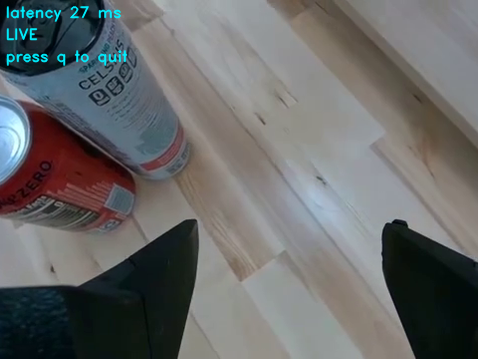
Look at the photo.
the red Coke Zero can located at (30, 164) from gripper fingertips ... 6 inches
